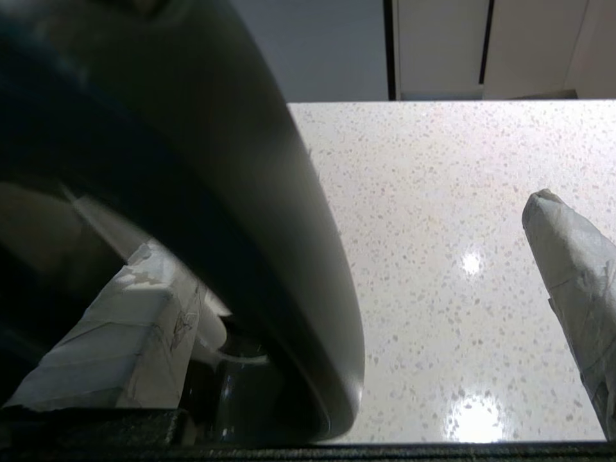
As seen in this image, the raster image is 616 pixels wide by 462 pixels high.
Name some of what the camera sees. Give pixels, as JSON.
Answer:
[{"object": "handle", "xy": [234, 193]}]

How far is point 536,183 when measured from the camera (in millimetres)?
303

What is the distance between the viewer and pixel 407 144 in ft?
1.181

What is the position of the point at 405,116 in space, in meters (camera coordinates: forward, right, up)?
(0.383, 0.092, 0.108)

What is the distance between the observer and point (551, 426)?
20.0 cm

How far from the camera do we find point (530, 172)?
310mm

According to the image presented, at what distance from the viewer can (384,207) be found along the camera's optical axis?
322mm

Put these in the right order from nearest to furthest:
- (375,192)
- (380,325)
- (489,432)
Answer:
(489,432)
(380,325)
(375,192)

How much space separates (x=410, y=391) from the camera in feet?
0.745

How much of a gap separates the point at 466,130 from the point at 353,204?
0.409 ft

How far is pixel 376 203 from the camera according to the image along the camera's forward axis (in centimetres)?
32.5

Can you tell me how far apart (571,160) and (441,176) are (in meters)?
0.102

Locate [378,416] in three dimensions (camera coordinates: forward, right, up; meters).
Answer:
(0.224, 0.039, -0.102)

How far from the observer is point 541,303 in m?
0.242

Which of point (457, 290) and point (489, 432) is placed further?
point (457, 290)

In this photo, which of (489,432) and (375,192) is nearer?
(489,432)

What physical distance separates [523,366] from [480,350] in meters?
0.024

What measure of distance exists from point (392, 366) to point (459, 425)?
4.7 centimetres
